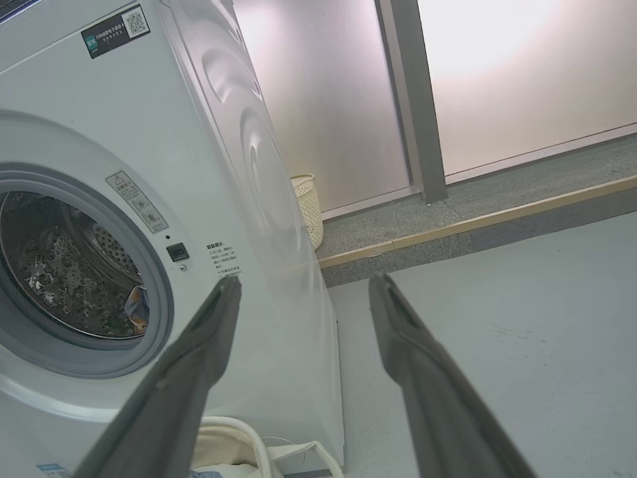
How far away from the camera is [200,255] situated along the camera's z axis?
1.328 feet

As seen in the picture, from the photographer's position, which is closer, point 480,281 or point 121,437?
point 121,437

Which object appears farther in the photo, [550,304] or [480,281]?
[480,281]

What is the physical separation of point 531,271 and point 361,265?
19.50 inches

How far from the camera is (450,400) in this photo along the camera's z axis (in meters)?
0.07

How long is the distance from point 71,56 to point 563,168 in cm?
142.0

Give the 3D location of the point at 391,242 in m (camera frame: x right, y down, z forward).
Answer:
(0.243, 0.013, 1.109)

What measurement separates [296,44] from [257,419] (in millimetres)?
1237

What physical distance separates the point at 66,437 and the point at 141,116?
58.9 cm

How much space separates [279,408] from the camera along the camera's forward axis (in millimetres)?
502

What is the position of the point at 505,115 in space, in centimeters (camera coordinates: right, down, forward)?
(72.4, -48.0, 128.8)

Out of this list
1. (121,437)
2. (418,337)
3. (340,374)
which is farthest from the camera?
(340,374)

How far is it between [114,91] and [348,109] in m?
1.10

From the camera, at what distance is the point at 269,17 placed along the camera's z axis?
3.878 feet

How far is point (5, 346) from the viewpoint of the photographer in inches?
19.24

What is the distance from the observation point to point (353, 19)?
1.19 m

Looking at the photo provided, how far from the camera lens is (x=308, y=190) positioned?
1102mm

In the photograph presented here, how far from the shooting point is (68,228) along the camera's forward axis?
30.29 inches

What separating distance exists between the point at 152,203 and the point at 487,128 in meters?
1.32

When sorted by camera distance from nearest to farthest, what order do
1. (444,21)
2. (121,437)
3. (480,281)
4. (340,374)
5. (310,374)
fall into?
(121,437)
(310,374)
(340,374)
(480,281)
(444,21)

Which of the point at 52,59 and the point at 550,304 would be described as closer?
the point at 52,59

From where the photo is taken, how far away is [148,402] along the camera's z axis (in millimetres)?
66

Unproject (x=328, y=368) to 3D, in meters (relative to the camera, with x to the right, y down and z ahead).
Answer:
(0.018, 0.257, 0.653)
